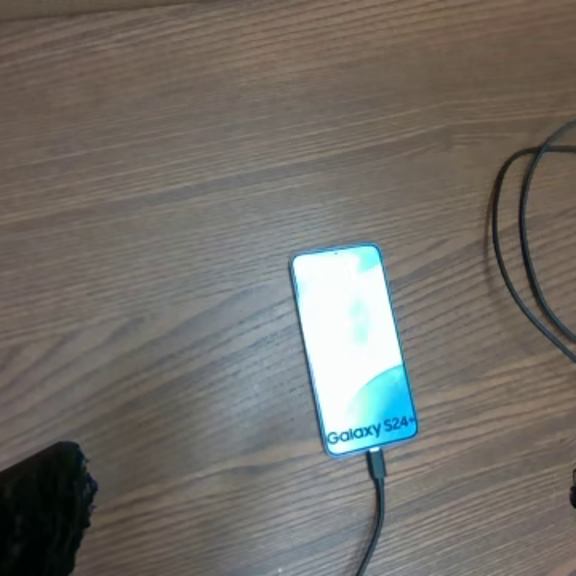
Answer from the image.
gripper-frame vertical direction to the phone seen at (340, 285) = down
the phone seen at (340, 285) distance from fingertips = 32.1 cm
